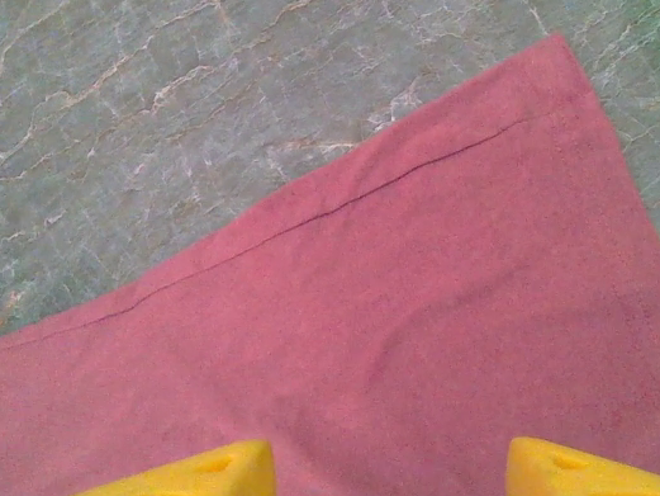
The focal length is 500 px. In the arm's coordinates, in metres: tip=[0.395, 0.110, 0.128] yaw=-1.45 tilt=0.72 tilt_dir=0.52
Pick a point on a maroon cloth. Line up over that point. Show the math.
Maroon cloth: pixel (463, 288)
Spot straight below the gripper: (478, 417)
Error right in the image ≈ -0.005 m
Error up in the image ≈ 0.052 m
Image right, in the arm's axes = (cos(yaw), sin(yaw)) = (cos(-1.45), sin(-1.45)) = (0.121, -0.993)
Image up, in the arm's axes = (-sin(yaw), cos(yaw)) = (0.993, 0.121)
Move = error right × image right + error up × image up = -0.005 × (0.121, -0.993) + 0.052 × (0.993, 0.121) = (0.051, 0.011) m
Target = tip + move = (0.395, 0.110) + (0.051, 0.011) = (0.446, 0.121) m
Distance to move = √(0.051² + 0.011²) = 0.052 m
Lined up before moving (within 0.02 m)? 0.052 ≥ 0.02, so no
